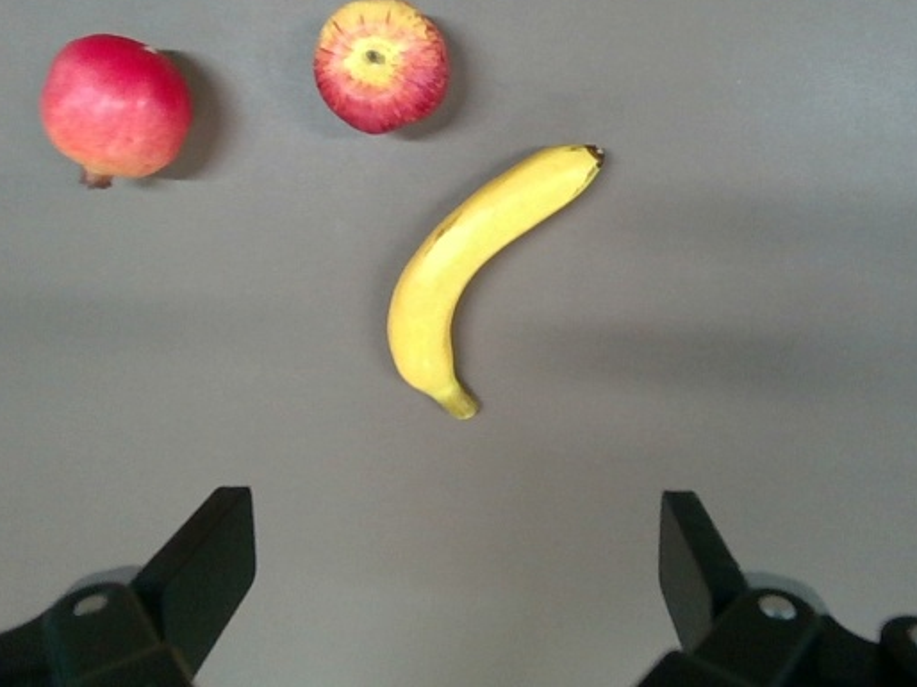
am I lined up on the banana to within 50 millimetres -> No.
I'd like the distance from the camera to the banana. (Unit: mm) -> Roughly 402 millimetres from the viewpoint.
